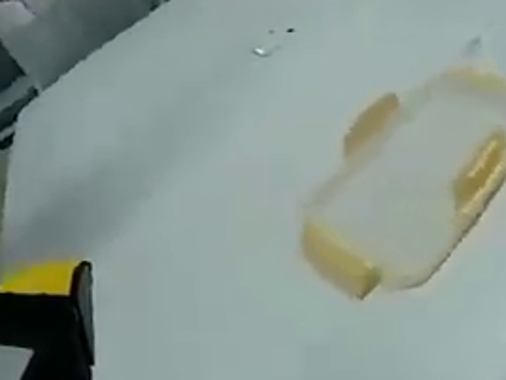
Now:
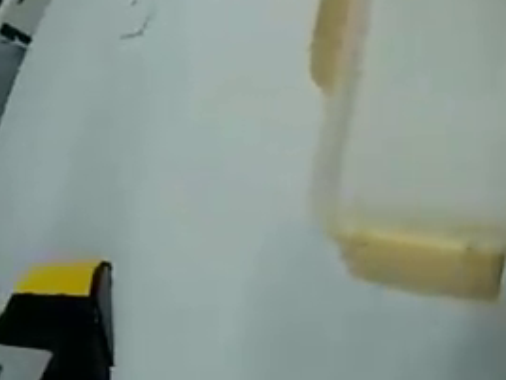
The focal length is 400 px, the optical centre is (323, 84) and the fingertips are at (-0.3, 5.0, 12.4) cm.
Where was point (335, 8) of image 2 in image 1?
[374, 119]
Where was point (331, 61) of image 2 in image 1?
[353, 147]
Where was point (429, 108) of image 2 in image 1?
[390, 196]
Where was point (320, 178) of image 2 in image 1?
[312, 202]
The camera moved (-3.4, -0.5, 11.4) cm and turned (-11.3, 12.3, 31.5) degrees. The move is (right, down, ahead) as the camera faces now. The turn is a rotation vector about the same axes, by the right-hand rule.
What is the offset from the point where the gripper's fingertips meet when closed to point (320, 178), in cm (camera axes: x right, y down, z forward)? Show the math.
Match in image 1: (312, 202)
Lens distortion: too large to triangulate
Depth: about 17.8 cm
Right of the camera = (x - centre x) * depth / focal length = (320 - 323) * 17.8 / 400 = -0.1 cm
Down from the camera = (y - centre y) * depth / focal length = (178 - 84) * 17.8 / 400 = 4.2 cm
From the fingertips = (right, down, depth) - fingertips = (-0.1, 4.2, 17.8) - (-0.3, 5.0, 12.4) = (0.2, -0.8, 5.4) cm
Between the fingers? no
